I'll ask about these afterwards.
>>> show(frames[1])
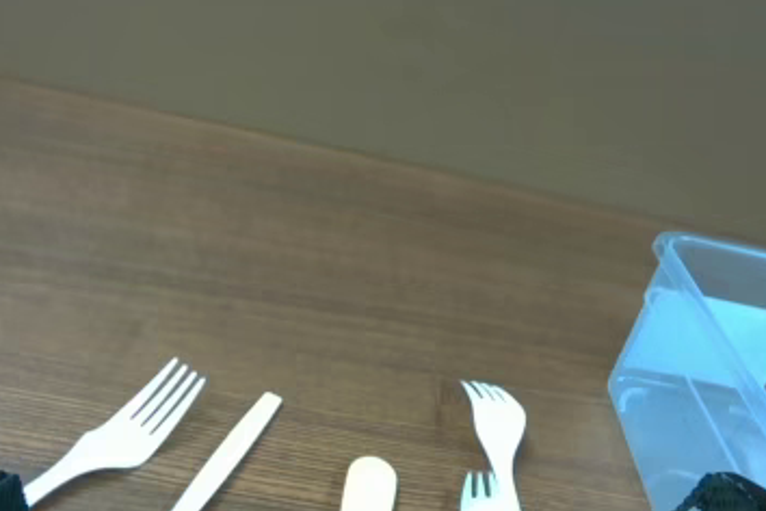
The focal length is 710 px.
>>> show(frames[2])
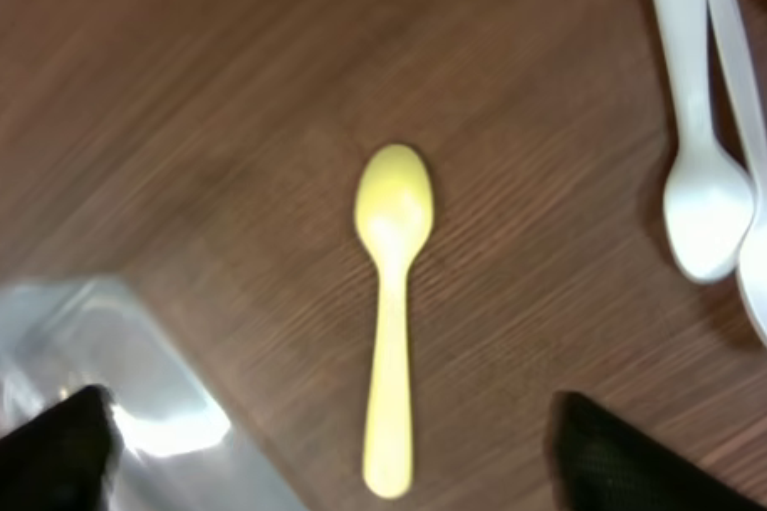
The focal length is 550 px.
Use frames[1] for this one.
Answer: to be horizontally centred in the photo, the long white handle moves right.
